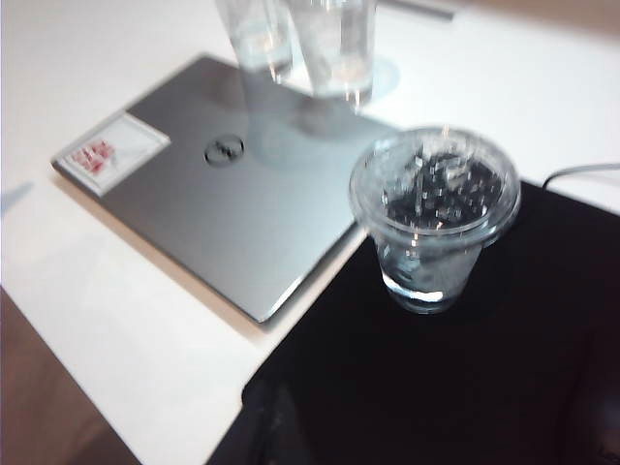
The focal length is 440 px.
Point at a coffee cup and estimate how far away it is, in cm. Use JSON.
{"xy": [432, 219], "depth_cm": 24.3}
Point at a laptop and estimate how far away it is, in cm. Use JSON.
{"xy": [232, 204], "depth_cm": 39.7}
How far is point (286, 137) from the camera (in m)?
0.44
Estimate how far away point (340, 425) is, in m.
0.28
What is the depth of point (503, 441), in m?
0.27
